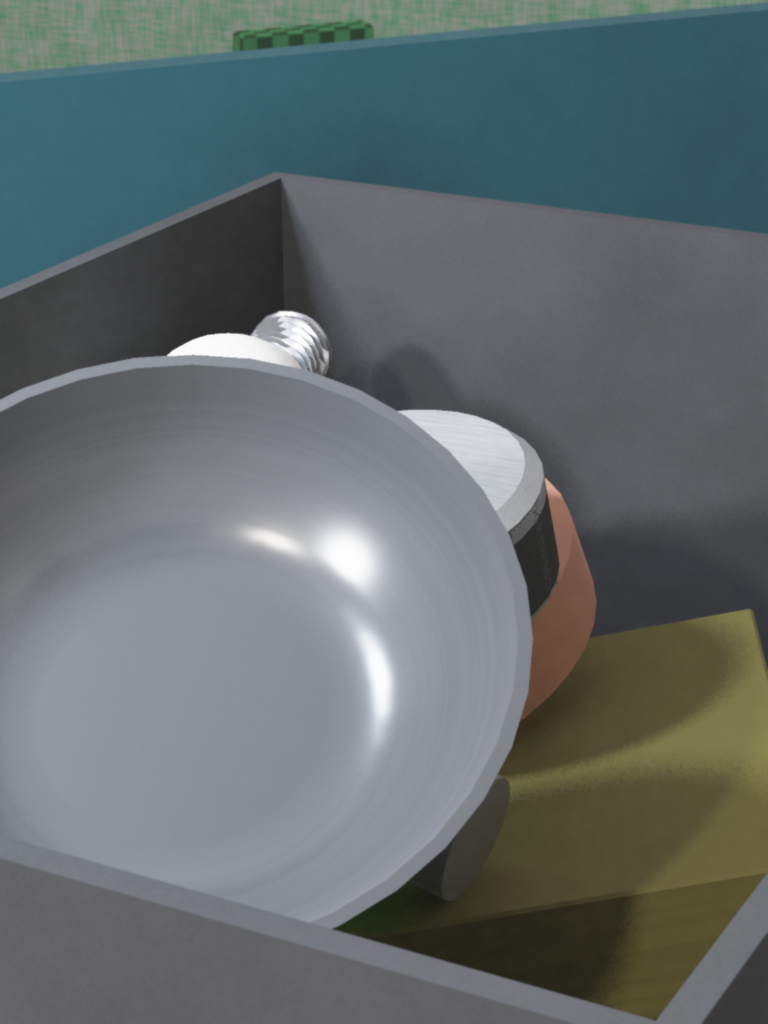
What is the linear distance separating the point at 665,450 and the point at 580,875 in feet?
0.767

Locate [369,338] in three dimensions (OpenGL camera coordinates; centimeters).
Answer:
(-0.5, 5.6, -78.1)

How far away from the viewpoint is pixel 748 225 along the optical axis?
1338 millimetres

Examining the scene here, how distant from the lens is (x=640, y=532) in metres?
0.758

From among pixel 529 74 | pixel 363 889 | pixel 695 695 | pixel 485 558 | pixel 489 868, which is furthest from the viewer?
pixel 529 74

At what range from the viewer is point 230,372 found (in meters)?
0.534

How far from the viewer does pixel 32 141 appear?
115.2 cm

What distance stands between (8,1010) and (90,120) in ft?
2.700

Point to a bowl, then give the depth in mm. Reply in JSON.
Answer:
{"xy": [248, 632], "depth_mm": 529}

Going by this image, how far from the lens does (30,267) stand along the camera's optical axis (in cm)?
117.3

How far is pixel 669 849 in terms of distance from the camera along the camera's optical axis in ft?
1.771

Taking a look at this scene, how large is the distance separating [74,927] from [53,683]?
154 mm

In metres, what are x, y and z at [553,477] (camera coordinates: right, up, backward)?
(0.054, 0.011, -0.766)

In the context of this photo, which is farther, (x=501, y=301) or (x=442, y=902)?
(x=501, y=301)

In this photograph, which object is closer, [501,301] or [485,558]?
[485,558]

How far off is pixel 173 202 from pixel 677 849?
2.338ft

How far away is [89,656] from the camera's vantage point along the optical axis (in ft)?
1.726

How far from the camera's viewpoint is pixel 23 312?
665mm
